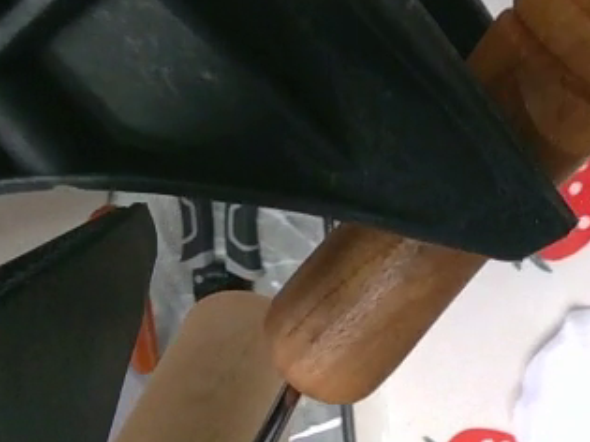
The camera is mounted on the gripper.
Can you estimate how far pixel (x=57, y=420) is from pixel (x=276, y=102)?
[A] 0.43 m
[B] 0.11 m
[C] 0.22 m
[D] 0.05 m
D

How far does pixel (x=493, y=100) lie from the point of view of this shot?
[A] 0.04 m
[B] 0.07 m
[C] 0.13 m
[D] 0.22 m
C

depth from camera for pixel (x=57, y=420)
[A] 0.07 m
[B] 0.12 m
B

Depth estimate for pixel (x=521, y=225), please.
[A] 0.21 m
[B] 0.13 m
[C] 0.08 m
B

